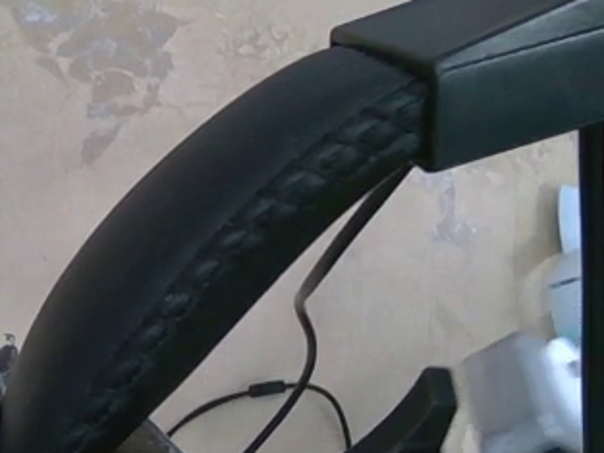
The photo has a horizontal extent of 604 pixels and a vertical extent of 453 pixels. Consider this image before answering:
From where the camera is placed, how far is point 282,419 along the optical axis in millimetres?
504

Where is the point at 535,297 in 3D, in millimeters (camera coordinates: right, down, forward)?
(152, 48, 609)

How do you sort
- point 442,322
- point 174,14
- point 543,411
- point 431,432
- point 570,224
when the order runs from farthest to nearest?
point 570,224 > point 442,322 > point 174,14 > point 431,432 > point 543,411

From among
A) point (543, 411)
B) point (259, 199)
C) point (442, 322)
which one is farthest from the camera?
point (442, 322)

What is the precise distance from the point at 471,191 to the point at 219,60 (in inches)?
7.75

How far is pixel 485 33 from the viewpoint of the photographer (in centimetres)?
8.1

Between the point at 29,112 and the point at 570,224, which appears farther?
the point at 570,224

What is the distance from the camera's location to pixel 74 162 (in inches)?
18.79

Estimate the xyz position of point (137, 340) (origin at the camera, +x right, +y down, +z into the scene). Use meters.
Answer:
(-0.015, 0.011, 0.077)

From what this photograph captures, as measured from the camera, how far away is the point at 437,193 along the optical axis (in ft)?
1.94

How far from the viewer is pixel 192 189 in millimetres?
80

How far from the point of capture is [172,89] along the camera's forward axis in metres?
0.52

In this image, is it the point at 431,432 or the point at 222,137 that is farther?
the point at 431,432

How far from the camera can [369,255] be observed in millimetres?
557

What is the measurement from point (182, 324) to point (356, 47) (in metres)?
0.03

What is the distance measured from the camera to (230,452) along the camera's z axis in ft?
1.59

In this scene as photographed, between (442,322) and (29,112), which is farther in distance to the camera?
(442,322)

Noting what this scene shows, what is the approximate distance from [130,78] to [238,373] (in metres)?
0.19

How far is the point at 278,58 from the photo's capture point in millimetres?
559

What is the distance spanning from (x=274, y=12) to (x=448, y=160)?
0.50 m

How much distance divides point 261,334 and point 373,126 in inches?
17.23

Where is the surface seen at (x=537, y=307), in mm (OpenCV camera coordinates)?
(153, 54, 607)
